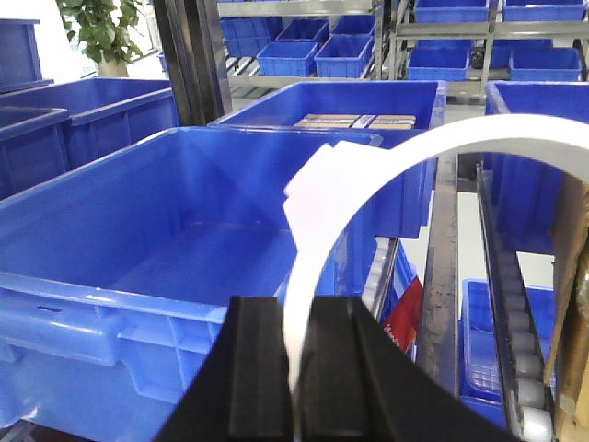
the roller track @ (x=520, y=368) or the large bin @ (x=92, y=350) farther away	roller track
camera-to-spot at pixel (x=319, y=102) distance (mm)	1088
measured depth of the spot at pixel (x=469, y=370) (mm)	979
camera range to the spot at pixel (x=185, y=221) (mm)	723
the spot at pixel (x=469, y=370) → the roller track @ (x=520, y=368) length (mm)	573
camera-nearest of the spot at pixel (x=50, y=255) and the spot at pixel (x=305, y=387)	spot at pixel (x=305, y=387)
